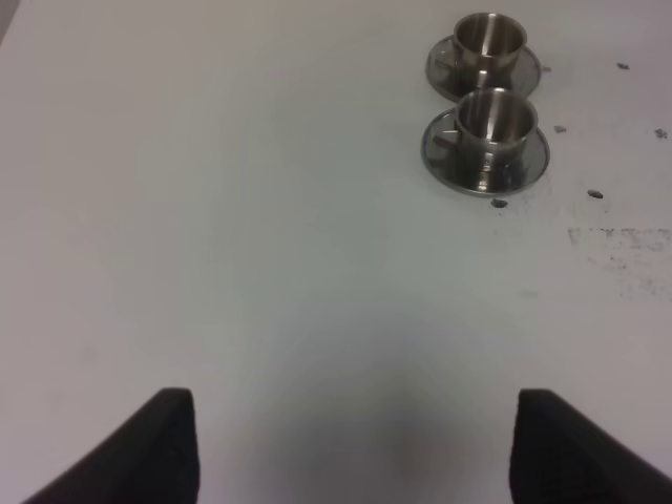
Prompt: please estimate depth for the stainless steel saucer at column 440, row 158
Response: 47 centimeters

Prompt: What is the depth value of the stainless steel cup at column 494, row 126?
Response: 47 centimeters

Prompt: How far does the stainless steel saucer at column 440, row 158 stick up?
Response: 2 centimeters

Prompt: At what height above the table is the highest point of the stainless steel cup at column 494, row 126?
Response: 4 centimeters

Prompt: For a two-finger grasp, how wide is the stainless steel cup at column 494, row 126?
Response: 6 centimeters

